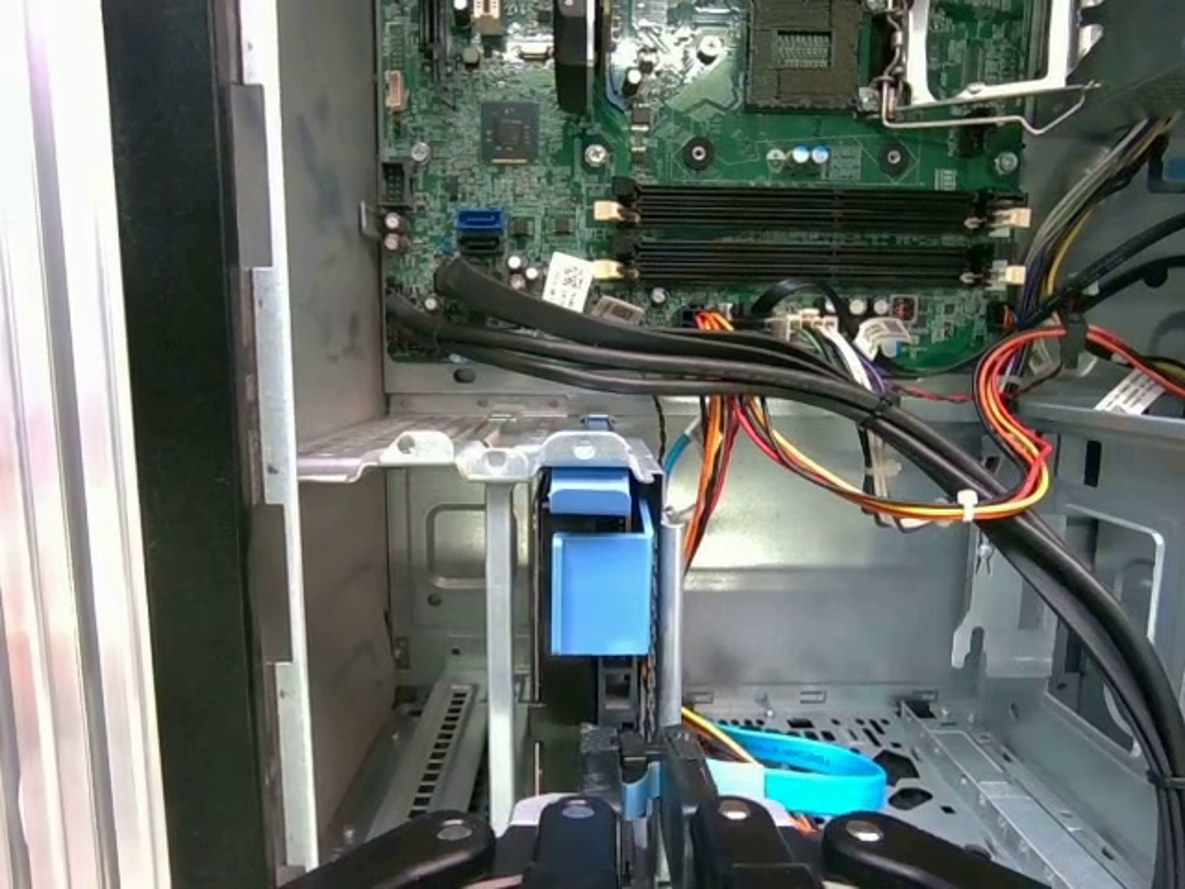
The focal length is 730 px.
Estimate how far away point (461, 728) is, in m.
0.269
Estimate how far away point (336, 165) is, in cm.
23.1
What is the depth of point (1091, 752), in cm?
24.5
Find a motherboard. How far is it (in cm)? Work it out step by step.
Location: (689, 156)
Edge pixels: (382, 184), (1017, 184)
Size in the image = 1017 − 382 = 635 px
True size ≈ 24.2 cm
Depth = focal length × true size / size in the image = 730 × 24.2 / 635 = 27.8 cm
